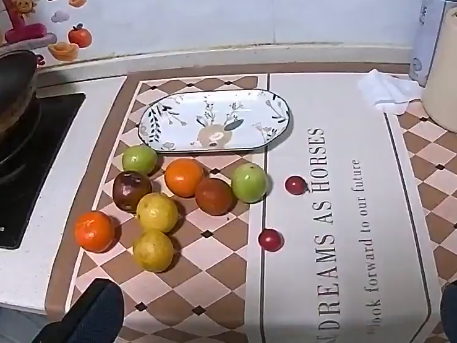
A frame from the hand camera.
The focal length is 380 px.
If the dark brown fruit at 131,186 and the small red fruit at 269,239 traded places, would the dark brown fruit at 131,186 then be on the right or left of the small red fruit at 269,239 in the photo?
right
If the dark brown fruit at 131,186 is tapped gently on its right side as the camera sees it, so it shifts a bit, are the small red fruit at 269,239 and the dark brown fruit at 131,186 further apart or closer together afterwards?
further apart
